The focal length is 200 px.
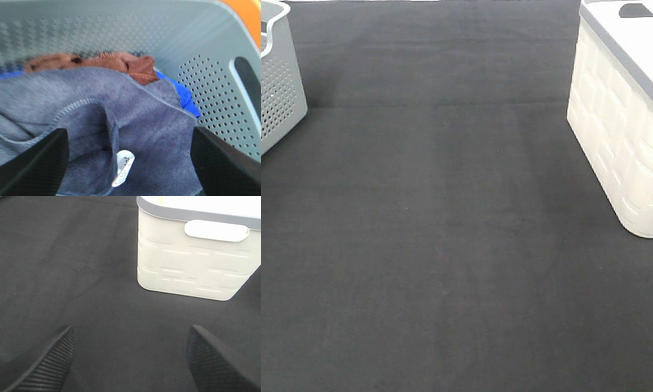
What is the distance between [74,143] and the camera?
216 millimetres

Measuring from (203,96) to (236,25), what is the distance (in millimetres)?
110

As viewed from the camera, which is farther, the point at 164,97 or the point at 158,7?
the point at 164,97

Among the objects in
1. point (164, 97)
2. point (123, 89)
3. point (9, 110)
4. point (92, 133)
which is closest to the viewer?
point (9, 110)

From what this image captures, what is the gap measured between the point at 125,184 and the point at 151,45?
7.43 inches

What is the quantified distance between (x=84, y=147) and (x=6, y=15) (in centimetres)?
14.3

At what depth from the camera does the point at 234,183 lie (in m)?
0.08

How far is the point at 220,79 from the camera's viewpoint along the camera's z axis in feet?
0.92

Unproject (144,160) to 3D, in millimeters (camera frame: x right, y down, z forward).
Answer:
(18, 86, 243)

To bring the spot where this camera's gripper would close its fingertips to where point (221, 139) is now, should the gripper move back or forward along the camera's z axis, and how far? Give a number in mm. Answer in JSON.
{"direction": "back", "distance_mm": 20}

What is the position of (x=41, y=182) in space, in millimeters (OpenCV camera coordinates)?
(-38, 40, 87)

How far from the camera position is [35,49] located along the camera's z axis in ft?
0.70

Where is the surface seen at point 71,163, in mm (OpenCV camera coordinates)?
(-58, 75, 203)

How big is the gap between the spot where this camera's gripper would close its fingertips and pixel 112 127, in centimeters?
5.9

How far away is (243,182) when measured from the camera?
72 mm

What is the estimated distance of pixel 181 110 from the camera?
26.5cm

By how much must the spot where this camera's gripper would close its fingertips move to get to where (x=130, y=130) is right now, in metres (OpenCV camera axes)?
(0.002, 0.020, 0.134)

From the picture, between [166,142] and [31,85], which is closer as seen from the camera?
[31,85]

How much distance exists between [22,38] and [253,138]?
283mm

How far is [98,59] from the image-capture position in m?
0.27

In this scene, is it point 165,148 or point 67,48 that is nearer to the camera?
point 67,48

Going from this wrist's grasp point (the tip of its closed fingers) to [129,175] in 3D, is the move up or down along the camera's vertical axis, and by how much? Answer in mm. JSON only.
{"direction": "down", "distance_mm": 64}

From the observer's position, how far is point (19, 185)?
68 mm

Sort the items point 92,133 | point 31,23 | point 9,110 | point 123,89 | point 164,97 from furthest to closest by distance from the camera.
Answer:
point 164,97 > point 123,89 > point 92,133 > point 9,110 > point 31,23

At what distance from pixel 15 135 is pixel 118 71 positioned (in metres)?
0.13

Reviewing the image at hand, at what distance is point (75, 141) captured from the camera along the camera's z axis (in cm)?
21.6

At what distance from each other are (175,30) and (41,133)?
0.20 m
